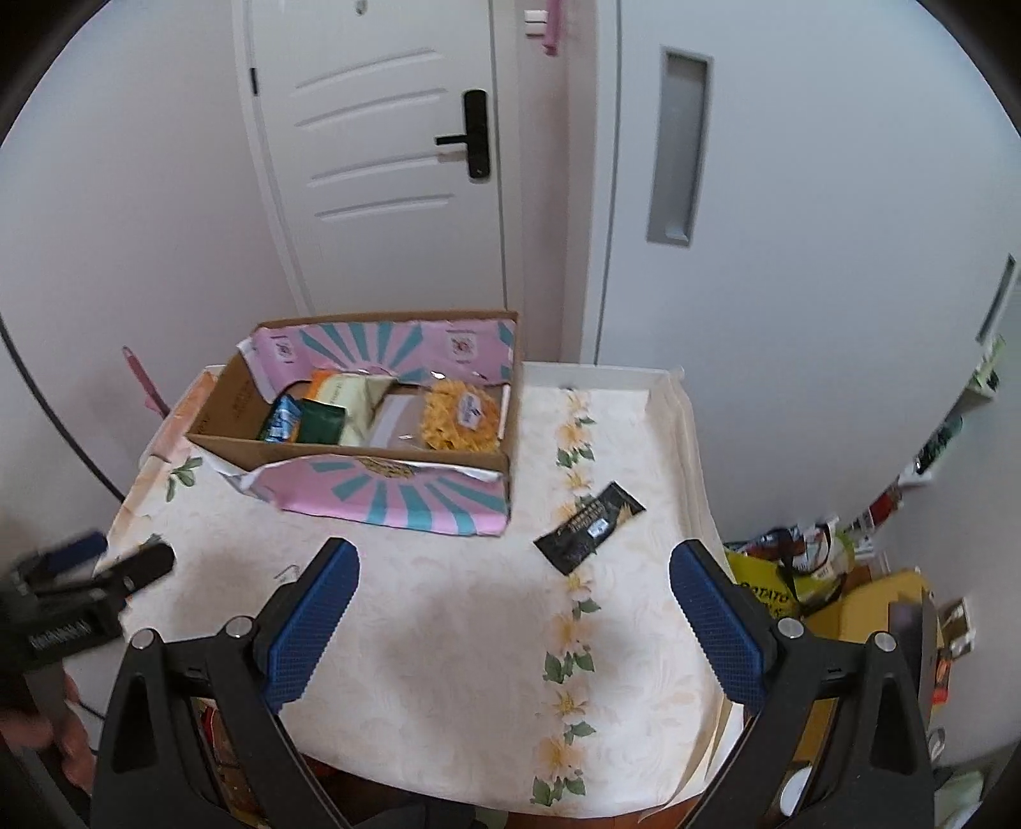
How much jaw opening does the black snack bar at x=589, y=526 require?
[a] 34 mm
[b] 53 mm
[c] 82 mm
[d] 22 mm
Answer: a
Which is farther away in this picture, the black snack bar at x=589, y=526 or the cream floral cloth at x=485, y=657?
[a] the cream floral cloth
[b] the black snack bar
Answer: b
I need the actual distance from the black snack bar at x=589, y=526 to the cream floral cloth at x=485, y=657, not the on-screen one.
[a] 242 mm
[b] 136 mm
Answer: b
